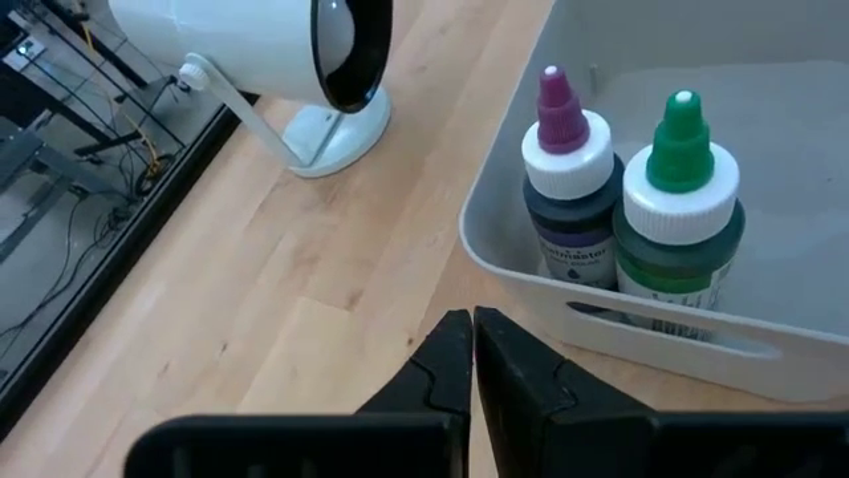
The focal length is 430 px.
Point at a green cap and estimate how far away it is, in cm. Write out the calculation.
Pixel: (679, 167)
Edges: (679, 92), (679, 193)
Span in the image = 193 - 92 = 101 px
Physical span ≈ 2.5 cm
Distance from the camera = focal length · physical span / span in the image = 430 · 2.5 / 101 = 10.6 cm
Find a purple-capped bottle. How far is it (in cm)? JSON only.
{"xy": [573, 165], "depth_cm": 12.7}
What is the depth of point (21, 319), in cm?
209.0
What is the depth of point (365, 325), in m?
0.250
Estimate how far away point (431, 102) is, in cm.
34.0
